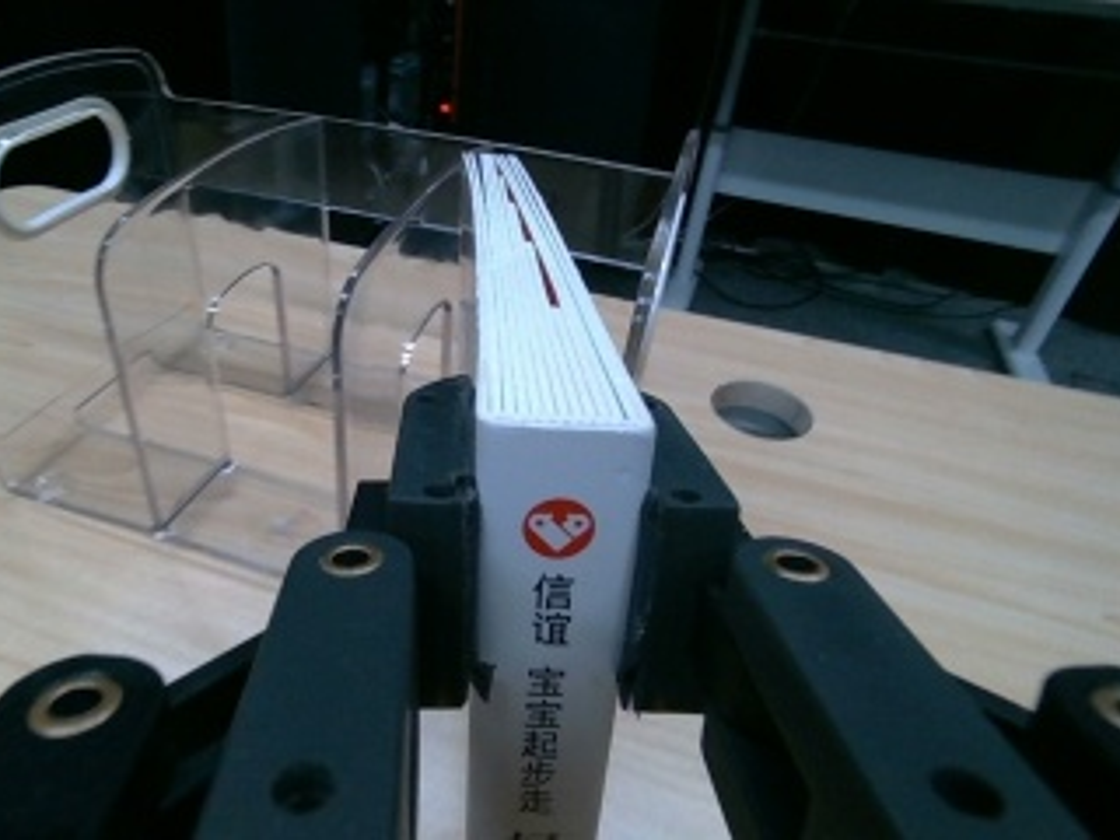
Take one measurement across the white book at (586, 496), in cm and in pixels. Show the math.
Real span ≈ 1.6 cm
Edges: (482, 497), (643, 496)
Apparent span = √((643 - 482)² + (497 - 496)²) = 161 px
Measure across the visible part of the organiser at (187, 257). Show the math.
Real span ≈ 18.5 cm
Edges: (105, 515), (214, 102)
Apparent span = √((214 - 105)² + (515 - 102)²) = 427 px
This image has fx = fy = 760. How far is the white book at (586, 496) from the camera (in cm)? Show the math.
Depth = focal length × real span / apparent span = 760 × 1.6 / 161 = 7.6 cm
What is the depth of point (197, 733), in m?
0.063
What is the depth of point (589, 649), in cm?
8.2
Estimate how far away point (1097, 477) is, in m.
0.350
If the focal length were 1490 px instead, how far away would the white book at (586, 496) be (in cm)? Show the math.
Depth = focal length × real span / apparent span = 1490 × 1.6 / 161 = 14.8 cm
